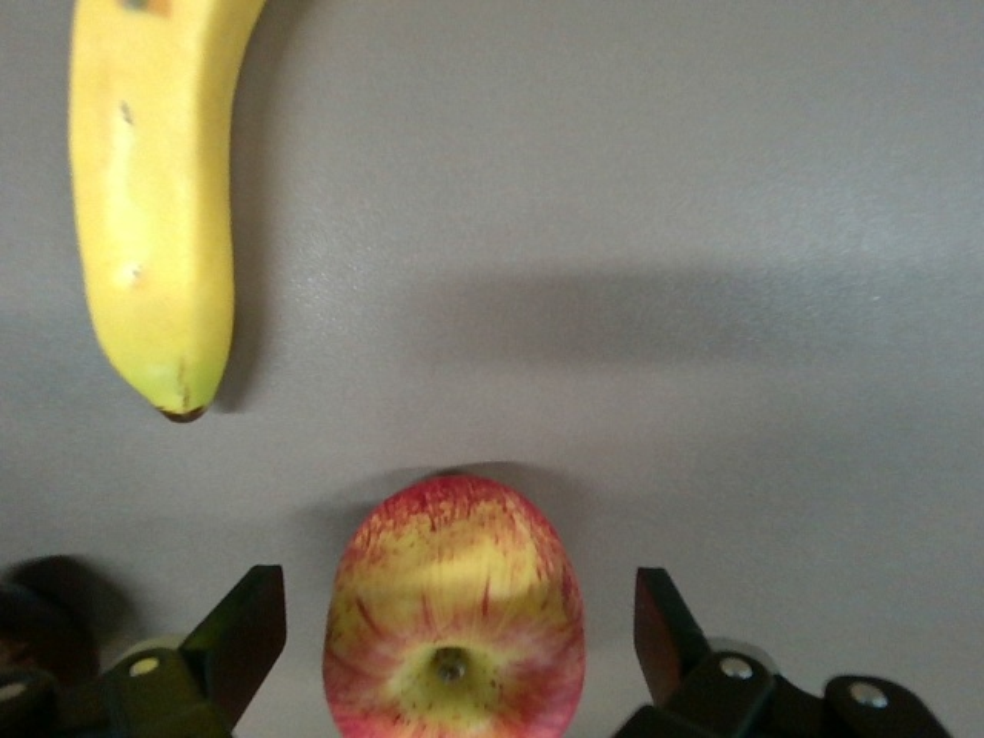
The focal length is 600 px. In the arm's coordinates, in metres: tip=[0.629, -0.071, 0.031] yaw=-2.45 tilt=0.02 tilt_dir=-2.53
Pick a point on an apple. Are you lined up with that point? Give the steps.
Apple: pixel (455, 634)
Where the gripper would land: (459, 600)
Gap right in the image ≈ 0.001 m
Gap up in the image ≈ 0.007 m, ignoring height (the point only appears below the landing spot because of the viewpoint)
Image right, in the arm's axes = (cos(yaw), sin(yaw)) = (cos(-2.45), sin(-2.45)) = (-0.770, -0.638)
Image up, in the arm's axes = (-sin(yaw), cos(yaw)) = (0.638, -0.770)
Move = gap right · image right + gap up · image up = 0.001 · (-0.770, -0.638) + 0.007 · (0.638, -0.770) = (0.004, -0.006) m
Goal = tip + move = (0.629, -0.071) + (0.004, -0.006) = (0.633, -0.077) m
Distance to move = √(0.004² + (-0.006)²) = 0.007 m
Lined up (within 0.02 m)? 0.007 < 0.02, so yes
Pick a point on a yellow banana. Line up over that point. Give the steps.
Yellow banana: pixel (156, 62)
Where the gripper would land: (459, 600)
Gap right in the image ≈ -0.071 m
Gap up in the image ≈ 0.142 m
Image right, in the arm's axes = (cos(yaw), sin(yaw)) = (cos(-2.45), sin(-2.45)) = (-0.770, -0.638)
Image up, in the arm's axes = (-sin(yaw), cos(yaw)) = (0.638, -0.770)
Move = gap right · image right + gap up · image up = -0.071 · (-0.770, -0.638) + 0.142 · (0.638, -0.770) = (0.145, -0.064) m
Goal = tip + move = (0.629, -0.071) + (0.145, -0.064) = (0.774, -0.135) m
Distance to move = √(0.145² + (-0.064)²) = 0.158 m
Lined up before moving (within 0.02 m)? 0.158 ≥ 0.02, so no
